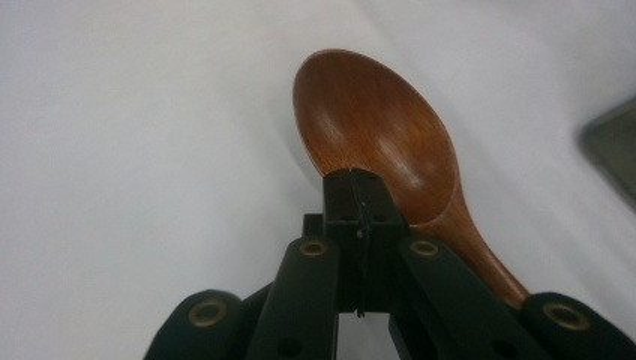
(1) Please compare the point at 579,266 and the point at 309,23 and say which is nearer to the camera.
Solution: point at 579,266
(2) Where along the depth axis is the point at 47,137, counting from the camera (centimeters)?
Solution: 11.5
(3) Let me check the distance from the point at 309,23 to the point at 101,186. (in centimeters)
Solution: 10.2
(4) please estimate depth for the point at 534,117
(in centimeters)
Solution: 12.9
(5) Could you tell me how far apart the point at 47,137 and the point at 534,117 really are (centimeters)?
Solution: 18.4
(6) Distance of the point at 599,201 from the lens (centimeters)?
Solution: 11.9
